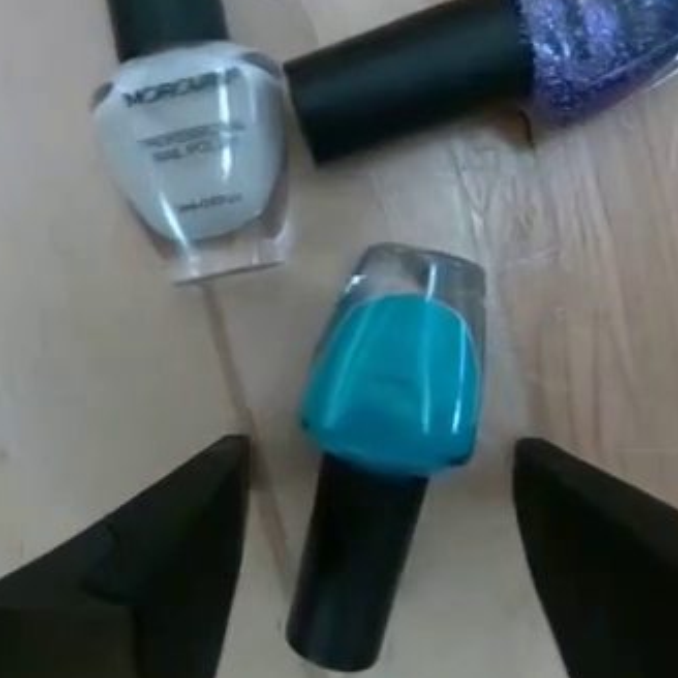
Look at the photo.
If the white bottle at <191, 153> and the purple glitter bottle at <598, 27> swapped places, which one would move leftward in the picture, the purple glitter bottle at <598, 27> or the white bottle at <191, 153>?
Answer: The purple glitter bottle.
Suppose a sheet of paper hides the photo's left half. Would most of the white bottle at <191, 153> be hidden?
Answer: Yes.
If you flipped this picture across its horizontal axis, on which side of the teal bottle at <385, 416> would the purple glitter bottle at <598, 27> be: right or left?
Answer: Right.
With y growing downward, would a filter keeping objects whose y is smaller than the y of the white bottle at <191, 153> keep the teal bottle at <385, 416>?
Answer: No.
